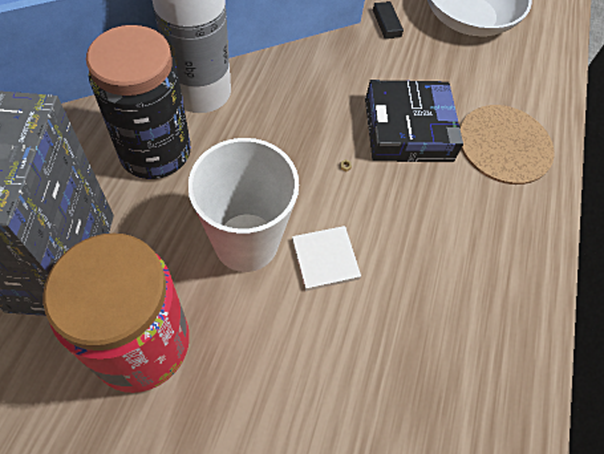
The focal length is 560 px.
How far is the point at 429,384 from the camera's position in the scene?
0.44 meters

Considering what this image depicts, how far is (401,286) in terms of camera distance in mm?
474

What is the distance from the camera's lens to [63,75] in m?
0.50

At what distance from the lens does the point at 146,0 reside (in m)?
0.47

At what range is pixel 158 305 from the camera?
32.9 cm

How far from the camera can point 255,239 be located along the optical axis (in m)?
0.39

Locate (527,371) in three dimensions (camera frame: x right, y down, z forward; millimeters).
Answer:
(176, 111, 450)

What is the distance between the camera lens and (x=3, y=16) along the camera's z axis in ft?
1.40

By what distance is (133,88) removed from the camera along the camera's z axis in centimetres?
39.0

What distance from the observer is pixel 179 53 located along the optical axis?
466mm
